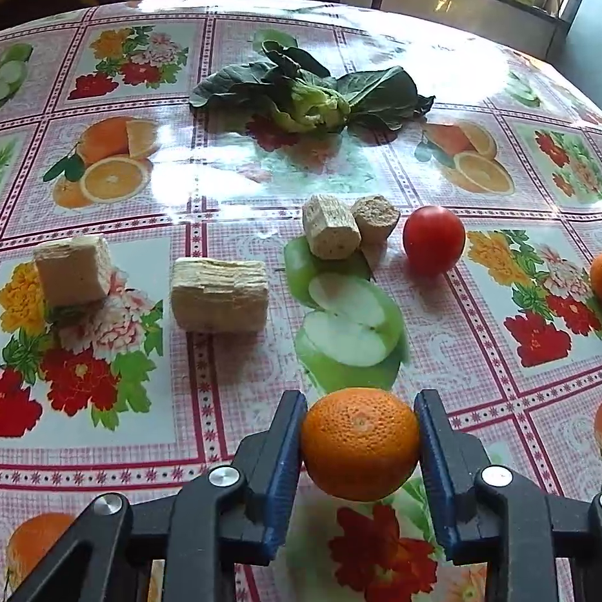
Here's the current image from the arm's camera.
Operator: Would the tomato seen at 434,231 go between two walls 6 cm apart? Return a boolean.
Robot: True
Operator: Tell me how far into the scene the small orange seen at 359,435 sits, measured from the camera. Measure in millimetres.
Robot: I'd estimate 98 mm.
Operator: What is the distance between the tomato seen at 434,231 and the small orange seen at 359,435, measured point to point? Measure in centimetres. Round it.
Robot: It's about 11 cm.
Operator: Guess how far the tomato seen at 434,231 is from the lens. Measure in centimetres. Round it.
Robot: Somewhere near 18 cm.
